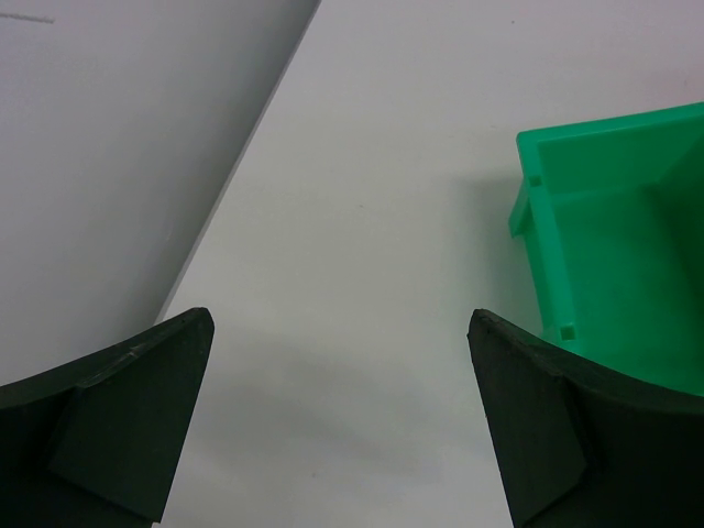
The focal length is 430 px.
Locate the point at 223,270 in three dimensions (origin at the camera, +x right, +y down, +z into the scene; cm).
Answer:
(-10.9, 0.0, 35.6)

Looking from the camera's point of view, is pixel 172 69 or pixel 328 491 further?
pixel 172 69

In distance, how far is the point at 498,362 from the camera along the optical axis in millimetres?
119

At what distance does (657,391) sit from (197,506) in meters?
0.309

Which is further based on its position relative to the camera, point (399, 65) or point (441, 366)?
point (399, 65)

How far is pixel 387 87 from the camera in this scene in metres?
0.384

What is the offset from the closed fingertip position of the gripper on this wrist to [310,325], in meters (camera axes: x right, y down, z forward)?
(-0.028, 0.025, 0.176)

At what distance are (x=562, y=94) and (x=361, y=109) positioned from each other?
0.168 metres

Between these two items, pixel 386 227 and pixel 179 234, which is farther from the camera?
pixel 179 234

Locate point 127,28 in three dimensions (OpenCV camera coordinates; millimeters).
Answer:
(-184, -195, 343)

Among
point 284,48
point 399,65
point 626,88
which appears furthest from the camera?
point 284,48

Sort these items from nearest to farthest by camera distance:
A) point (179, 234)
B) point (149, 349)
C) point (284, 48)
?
point (149, 349) → point (179, 234) → point (284, 48)

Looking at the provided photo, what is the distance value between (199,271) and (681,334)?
0.352 meters

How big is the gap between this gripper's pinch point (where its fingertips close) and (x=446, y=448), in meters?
0.177

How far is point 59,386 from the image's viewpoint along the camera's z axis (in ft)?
0.260

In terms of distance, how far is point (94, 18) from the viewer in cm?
31.9

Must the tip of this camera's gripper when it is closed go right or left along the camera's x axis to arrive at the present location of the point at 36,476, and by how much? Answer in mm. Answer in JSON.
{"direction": "left", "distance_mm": 46}

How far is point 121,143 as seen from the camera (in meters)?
0.374

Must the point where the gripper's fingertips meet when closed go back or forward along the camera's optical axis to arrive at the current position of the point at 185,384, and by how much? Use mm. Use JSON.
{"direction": "back", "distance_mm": 23}

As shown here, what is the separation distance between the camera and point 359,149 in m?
0.369

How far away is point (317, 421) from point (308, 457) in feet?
0.078

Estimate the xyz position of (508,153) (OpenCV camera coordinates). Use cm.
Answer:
(12.2, -9.2, 34.0)

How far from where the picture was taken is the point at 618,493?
6.7 centimetres

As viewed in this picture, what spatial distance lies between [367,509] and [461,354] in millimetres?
119

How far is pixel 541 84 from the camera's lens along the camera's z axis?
1.165 feet

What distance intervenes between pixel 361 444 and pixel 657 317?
21.2 centimetres

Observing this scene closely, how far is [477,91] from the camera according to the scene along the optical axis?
365mm
